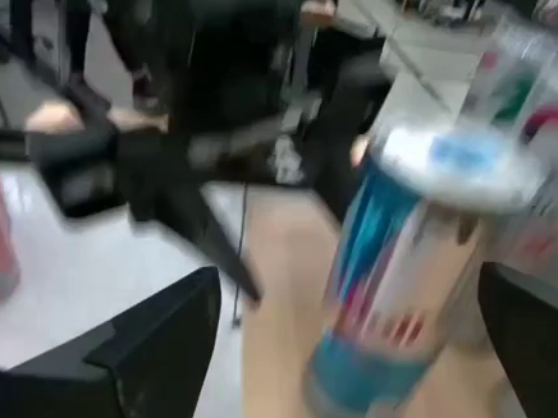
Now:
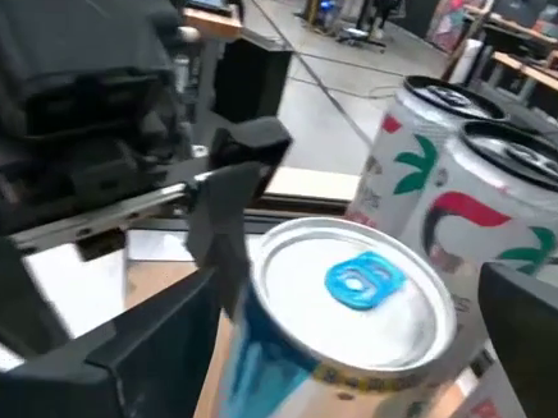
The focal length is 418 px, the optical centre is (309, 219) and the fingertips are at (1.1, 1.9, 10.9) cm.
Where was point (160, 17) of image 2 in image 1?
out of view
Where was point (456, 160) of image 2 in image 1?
[550, 84]
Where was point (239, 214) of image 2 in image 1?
[348, 140]
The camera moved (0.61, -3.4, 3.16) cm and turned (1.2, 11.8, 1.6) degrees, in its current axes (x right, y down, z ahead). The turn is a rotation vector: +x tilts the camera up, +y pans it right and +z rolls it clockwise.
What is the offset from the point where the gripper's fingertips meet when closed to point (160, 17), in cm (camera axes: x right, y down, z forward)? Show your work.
Match in image 1: out of view, so can't triangulate
Estimated depth ≈ 14.0 cm
Right of the camera ≈ -5.1 cm
Down from the camera ≈ -6.9 cm
From the fingertips = (right, down, depth) − fingertips = (-5.1, -6.9, 14.0) − (1.1, 1.9, 10.9) = (-6.2, -8.8, 3.1) cm
Is that point where the fingertips would close? no
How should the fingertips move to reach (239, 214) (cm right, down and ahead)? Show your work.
Match in image 1: (348, 140)
Lens distortion: small
Without the rotation = (348, 140) rotated by (-1.2, -11.8, -1.6) degrees = (260, 149)
Shift in y = 149 − 214 = -65 px
Pixels from centre = 149 − 219 = -70 px
Depth = (focal length × move down − pixels from centre × move ahead) ÷ shift = (418 × (-3.4) − (-70) × 3.16) ÷ (-65) = (-1421.2 − (-221.2)) ÷ (-65) = -1200 ÷ (-65) = 18.5 cm
Right of the camera = (x − centre x) × depth ÷ focal length = (239 − 309) × 18.5 ÷ 418 = -3.1 cm
Down from the camera = (y − centre y) × depth ÷ focal length = (214 − 219) × 18.5 ÷ 418 = -0.2 cm
From the fingertips = (right, down, depth) − fingertips = (-3.1, -0.2, 18.5) − (1.1, 1.9, 10.9) = (-4.2, -2.1, 7.6) cm
Is that point where the fingertips would close? no
